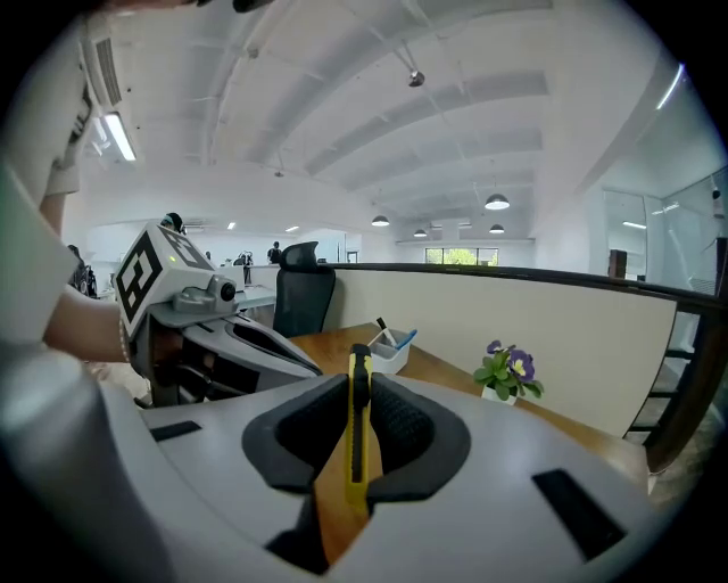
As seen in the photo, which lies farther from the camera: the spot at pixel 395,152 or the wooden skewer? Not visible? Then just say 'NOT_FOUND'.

NOT_FOUND

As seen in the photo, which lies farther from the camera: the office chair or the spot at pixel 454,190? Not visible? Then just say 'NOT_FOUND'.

spot at pixel 454,190

